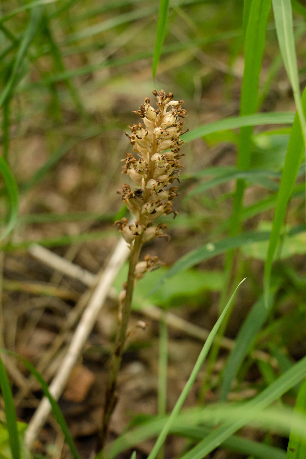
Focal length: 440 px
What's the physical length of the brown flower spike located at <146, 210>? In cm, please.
Somewhere around 22.8 cm.
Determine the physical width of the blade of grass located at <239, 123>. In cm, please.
About 0.8 cm across.
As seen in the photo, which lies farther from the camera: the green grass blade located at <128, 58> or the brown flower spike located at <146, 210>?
The green grass blade, I'd say.
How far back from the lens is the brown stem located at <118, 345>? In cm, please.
30.7 cm, roughly.
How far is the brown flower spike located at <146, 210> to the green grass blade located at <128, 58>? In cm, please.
It comes to 28.3 cm.
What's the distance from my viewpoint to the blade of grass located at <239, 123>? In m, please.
Looks like 0.300 m.
